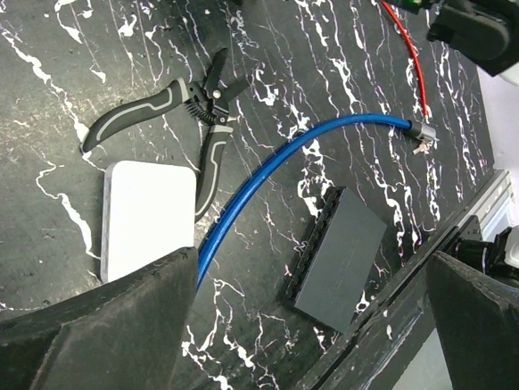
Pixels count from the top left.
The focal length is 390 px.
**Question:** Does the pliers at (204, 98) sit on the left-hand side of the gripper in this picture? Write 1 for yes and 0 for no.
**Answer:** 1

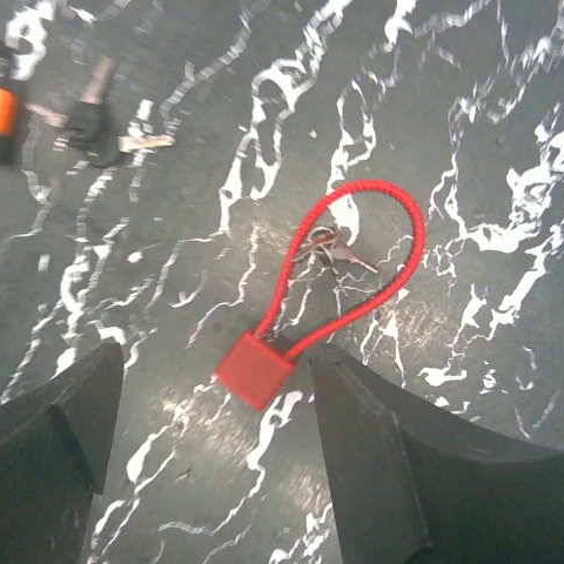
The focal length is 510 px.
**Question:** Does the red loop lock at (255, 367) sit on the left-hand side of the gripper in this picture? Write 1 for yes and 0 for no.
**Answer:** 0

